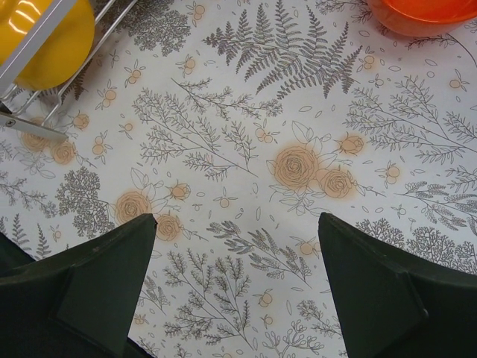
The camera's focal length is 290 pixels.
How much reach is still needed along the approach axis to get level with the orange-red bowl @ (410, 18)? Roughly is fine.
Approx. 16cm

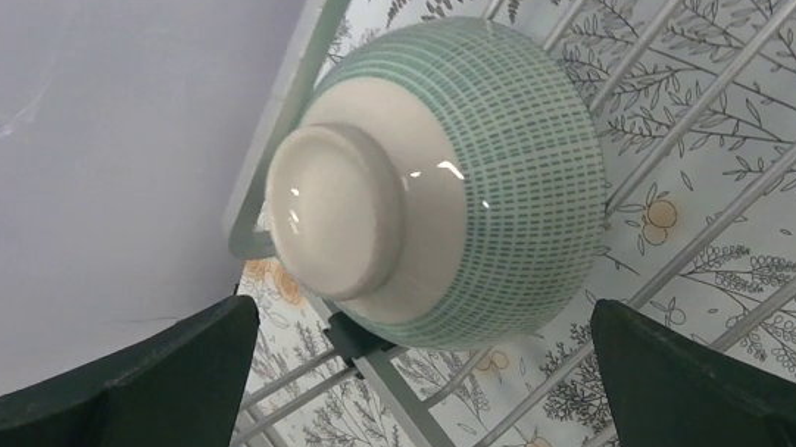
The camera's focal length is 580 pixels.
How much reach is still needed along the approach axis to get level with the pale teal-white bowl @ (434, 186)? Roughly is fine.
Approx. 2cm

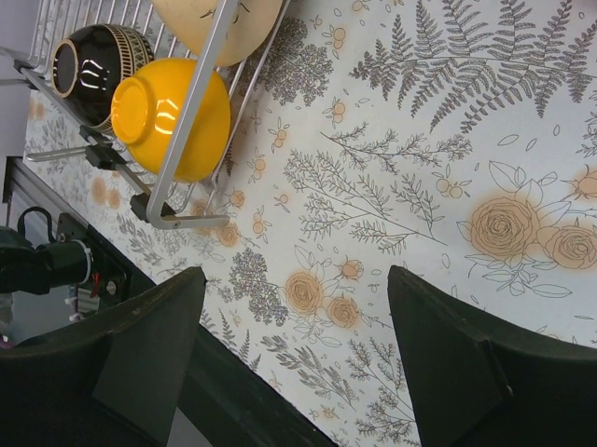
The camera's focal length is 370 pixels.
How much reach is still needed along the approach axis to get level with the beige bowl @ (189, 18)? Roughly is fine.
Approx. 20cm

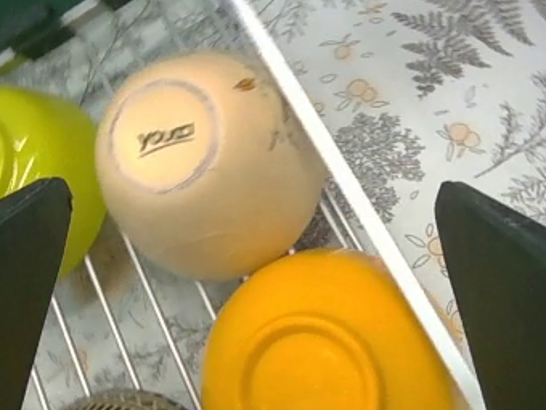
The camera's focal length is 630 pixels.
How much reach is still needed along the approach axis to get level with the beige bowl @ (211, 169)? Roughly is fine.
Approx. 6cm

